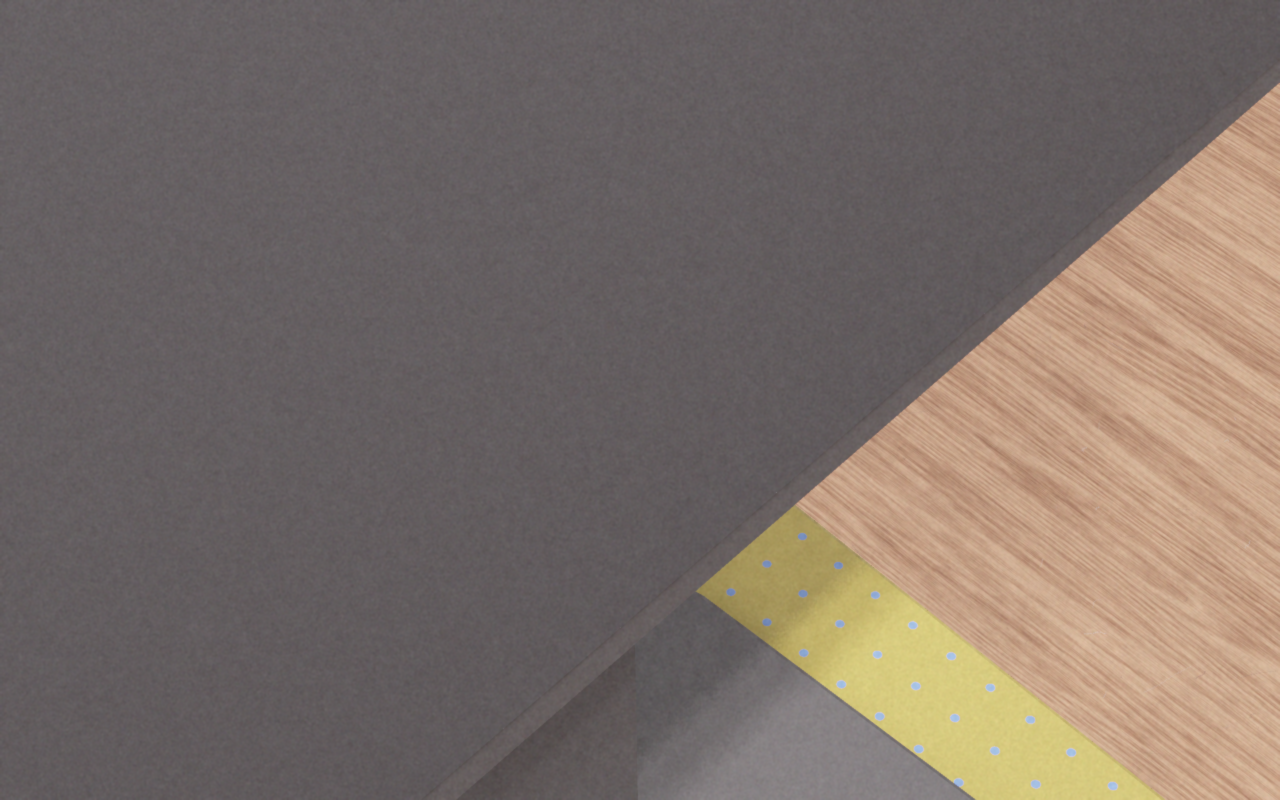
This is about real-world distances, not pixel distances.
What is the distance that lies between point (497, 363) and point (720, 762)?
261 mm

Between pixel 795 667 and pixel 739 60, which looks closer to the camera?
pixel 739 60

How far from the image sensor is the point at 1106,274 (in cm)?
192.1

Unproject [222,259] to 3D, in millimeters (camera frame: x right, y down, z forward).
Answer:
(-57, -19, 341)

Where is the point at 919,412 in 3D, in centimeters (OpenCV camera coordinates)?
(20.6, 0.9, 183.1)

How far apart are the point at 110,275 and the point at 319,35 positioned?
42mm

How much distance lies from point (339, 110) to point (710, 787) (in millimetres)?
335

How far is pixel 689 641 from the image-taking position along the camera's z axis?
0.672 m

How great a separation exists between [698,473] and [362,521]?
0.335 feet

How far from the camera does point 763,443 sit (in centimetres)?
50.5

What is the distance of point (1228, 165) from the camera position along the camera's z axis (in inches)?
78.68

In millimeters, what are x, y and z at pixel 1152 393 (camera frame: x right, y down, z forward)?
(380, -5, 1840)

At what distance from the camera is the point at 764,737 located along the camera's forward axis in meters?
0.652

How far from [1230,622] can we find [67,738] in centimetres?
142.1

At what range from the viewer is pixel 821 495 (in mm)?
1780

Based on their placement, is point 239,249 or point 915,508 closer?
point 239,249

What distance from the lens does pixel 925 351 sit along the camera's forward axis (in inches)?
21.35

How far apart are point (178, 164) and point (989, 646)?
141.5cm

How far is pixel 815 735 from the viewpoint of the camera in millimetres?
652

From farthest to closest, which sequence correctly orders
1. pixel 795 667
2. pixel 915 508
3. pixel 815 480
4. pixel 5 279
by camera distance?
pixel 915 508 → pixel 795 667 → pixel 815 480 → pixel 5 279

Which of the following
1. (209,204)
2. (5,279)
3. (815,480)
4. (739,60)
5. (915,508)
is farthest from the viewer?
(915,508)

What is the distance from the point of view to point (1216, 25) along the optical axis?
56.8 centimetres

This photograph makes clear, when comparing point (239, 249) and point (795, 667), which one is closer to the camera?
point (239, 249)
